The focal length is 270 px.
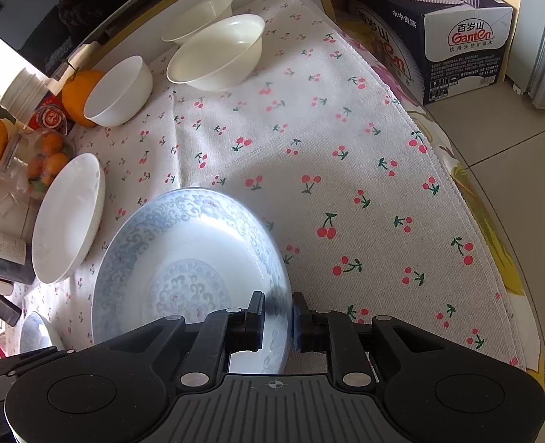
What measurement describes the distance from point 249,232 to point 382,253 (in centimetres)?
8.0

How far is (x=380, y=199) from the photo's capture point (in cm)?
16.8

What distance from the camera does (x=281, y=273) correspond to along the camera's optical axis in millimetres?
129

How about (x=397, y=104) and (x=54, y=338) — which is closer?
(x=397, y=104)

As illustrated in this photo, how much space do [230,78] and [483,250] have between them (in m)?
0.257

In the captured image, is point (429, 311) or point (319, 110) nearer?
point (429, 311)

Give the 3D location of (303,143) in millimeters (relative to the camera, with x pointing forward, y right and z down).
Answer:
(205, 23, -60)

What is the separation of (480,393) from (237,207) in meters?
0.142

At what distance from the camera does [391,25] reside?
418 mm

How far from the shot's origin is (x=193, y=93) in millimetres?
290

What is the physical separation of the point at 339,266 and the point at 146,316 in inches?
5.64

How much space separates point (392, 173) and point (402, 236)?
4.3cm

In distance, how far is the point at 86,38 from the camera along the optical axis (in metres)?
0.280

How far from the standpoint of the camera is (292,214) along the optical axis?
0.190m

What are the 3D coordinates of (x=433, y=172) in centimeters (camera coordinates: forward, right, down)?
(16.1, 10.7, -3.4)

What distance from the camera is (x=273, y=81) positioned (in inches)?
9.73

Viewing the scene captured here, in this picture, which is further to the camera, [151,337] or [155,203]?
[155,203]

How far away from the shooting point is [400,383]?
0.051 m

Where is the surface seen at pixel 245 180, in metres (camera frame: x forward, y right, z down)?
(0.215, -0.021, -0.032)

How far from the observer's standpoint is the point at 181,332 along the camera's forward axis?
0.084 m

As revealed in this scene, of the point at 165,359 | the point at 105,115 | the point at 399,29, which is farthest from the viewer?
the point at 399,29

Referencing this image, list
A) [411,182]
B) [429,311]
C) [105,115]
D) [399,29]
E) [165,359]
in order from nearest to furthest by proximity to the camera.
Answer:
[165,359], [429,311], [411,182], [105,115], [399,29]

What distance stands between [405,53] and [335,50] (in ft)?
1.168
